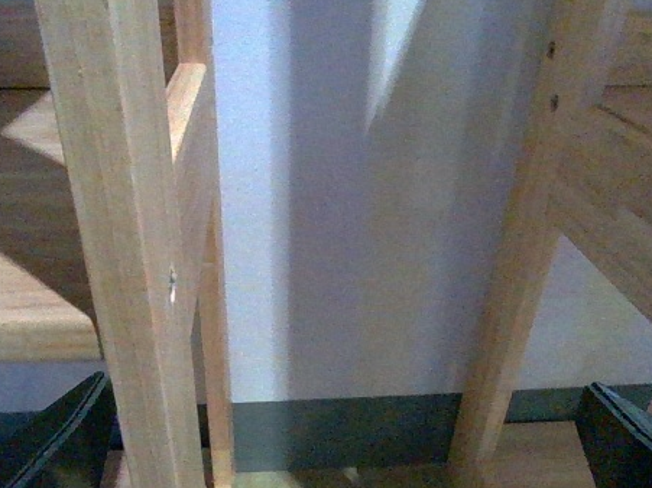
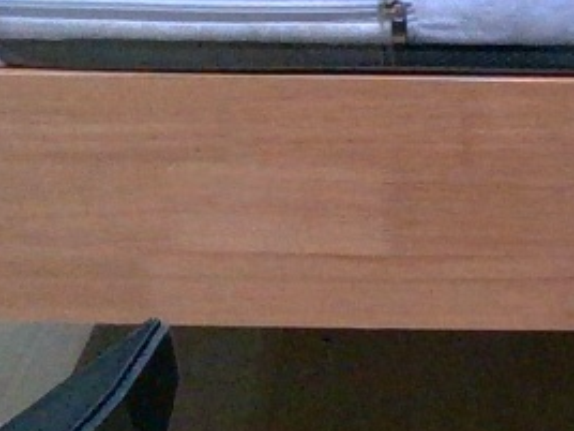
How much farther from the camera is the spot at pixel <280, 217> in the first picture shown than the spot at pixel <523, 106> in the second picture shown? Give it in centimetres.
11.0 centimeters

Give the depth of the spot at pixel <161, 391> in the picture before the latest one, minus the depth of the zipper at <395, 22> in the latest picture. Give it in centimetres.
-21.2 centimeters

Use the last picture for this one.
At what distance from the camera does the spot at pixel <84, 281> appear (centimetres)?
roughly 51.0 centimeters

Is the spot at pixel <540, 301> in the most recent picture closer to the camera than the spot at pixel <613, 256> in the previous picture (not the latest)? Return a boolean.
false

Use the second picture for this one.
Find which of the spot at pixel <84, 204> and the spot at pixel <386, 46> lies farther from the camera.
the spot at pixel <84, 204>

